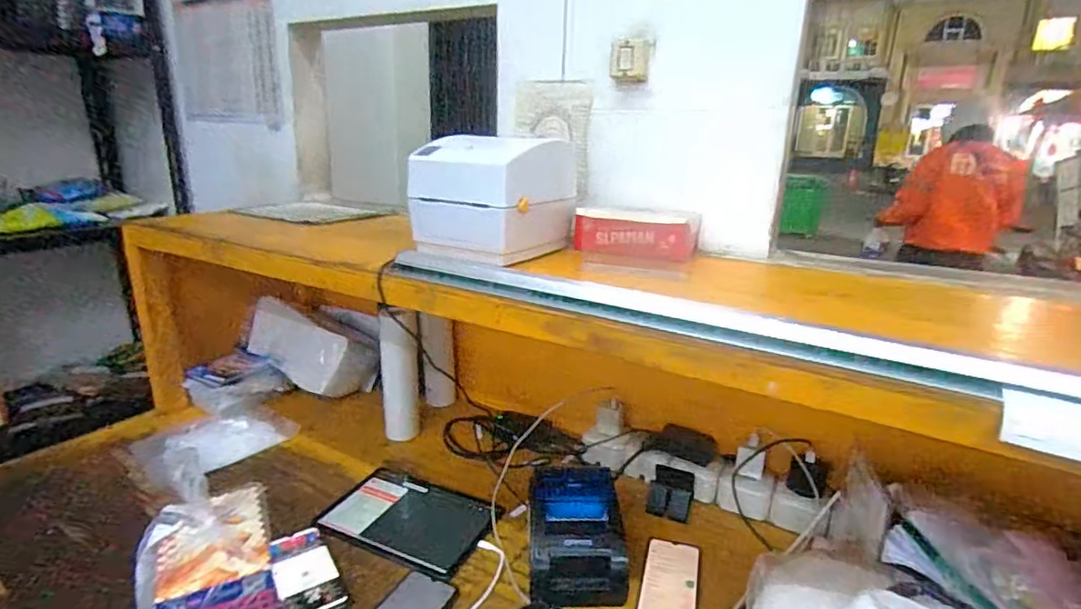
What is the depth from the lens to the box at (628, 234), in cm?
87.4
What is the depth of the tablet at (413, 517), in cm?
86.5
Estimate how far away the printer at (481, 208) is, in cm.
83.2
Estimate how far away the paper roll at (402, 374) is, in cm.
106.8
